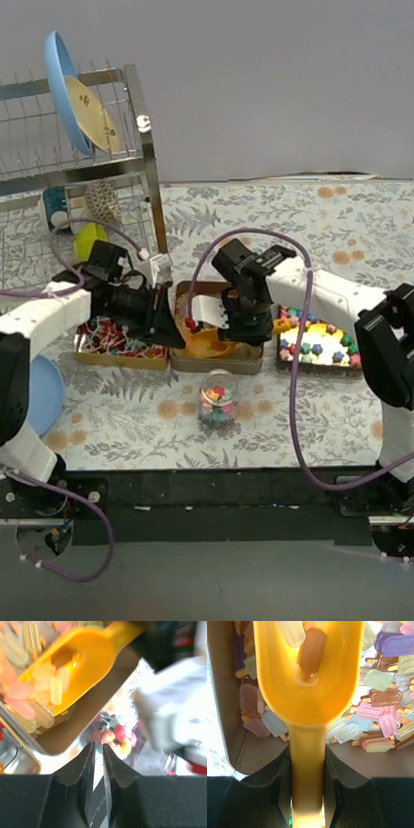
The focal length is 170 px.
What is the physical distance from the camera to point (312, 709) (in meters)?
0.109

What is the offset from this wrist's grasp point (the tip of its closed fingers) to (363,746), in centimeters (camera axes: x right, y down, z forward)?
(6.2, 0.4, 4.2)

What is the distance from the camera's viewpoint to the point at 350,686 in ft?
0.336

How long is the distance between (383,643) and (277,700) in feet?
0.299

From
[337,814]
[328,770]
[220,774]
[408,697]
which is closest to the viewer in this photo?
[337,814]

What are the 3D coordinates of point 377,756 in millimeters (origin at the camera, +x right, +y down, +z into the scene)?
(77, 37, 195)

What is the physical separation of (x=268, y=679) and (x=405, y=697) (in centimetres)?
12.5

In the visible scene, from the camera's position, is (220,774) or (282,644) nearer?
(282,644)

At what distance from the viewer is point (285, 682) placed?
11.5cm

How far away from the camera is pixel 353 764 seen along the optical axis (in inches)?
7.18

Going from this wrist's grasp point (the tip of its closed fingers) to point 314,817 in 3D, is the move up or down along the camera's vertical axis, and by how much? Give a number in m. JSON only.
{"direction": "down", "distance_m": 0.042}

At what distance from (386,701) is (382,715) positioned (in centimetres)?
1.6

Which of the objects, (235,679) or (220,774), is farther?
(220,774)

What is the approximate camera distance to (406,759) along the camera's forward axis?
189 millimetres

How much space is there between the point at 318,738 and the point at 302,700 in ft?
0.093

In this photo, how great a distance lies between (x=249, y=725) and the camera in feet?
0.512

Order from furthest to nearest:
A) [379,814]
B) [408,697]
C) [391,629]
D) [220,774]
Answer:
[220,774]
[408,697]
[391,629]
[379,814]

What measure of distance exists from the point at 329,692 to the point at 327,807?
73 millimetres

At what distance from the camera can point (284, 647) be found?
0.367 feet

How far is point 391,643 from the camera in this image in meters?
0.127

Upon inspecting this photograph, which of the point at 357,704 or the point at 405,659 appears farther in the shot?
the point at 357,704

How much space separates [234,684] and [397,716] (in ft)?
0.500

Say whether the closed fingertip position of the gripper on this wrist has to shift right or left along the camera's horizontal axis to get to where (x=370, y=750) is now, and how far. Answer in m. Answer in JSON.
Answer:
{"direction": "right", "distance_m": 0.071}

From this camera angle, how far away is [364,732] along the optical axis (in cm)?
18.0

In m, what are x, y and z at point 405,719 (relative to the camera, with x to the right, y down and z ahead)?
(0.096, -0.005, 0.170)

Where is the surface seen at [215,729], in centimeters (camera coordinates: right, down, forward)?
(-10.1, 0.5, 17.7)

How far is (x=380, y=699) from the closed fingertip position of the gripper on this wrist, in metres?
0.080
